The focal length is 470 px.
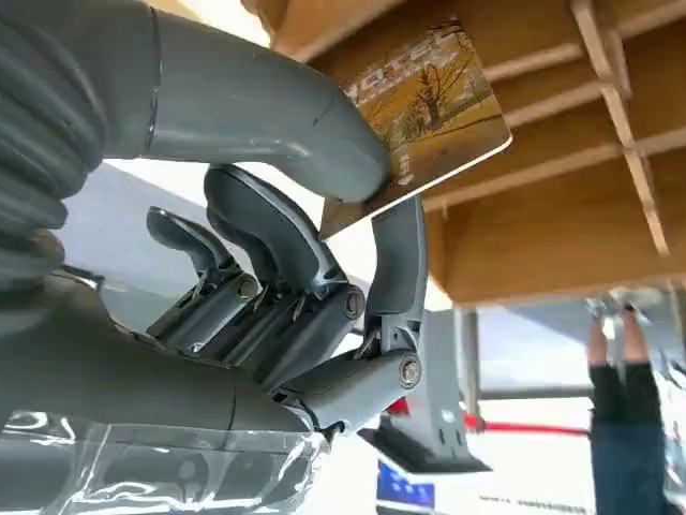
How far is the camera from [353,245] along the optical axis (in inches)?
20.92

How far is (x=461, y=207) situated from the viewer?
25.4 cm

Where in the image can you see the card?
[431, 101]

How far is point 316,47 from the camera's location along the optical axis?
16.4 centimetres

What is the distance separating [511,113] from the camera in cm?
15.5
